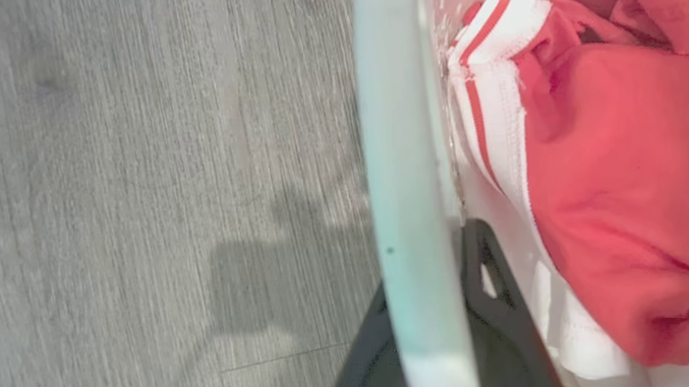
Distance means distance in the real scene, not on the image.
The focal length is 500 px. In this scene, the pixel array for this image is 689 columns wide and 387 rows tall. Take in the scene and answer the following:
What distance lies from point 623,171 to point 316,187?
0.157 m

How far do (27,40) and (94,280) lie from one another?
0.131m

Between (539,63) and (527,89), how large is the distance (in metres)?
0.013

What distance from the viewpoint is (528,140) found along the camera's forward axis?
0.498ft

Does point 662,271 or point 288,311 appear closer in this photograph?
point 662,271

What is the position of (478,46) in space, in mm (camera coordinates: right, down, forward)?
(46, -51, 166)

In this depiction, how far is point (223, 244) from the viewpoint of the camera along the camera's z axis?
0.275 meters

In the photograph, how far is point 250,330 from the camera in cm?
27.2

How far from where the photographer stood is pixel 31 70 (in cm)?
29.4

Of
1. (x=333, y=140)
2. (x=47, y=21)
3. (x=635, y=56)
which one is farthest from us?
(x=47, y=21)

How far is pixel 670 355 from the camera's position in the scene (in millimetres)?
153

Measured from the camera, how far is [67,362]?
0.943 feet

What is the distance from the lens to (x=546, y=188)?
150 mm

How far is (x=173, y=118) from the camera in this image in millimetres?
280

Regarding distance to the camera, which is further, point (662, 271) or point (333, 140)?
point (333, 140)

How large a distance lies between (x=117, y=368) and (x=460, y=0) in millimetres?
246

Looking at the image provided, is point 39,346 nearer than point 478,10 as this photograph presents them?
No

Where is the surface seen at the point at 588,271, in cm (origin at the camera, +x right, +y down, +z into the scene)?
(8.0, 2.7, 15.4)

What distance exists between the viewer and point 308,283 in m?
0.267

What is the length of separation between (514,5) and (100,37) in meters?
0.221

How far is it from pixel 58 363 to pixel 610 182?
0.280 m

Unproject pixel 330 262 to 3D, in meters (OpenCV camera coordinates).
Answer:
(-0.006, 0.035, 0.266)

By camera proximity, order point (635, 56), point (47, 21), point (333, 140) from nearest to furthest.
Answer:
point (635, 56) < point (333, 140) < point (47, 21)
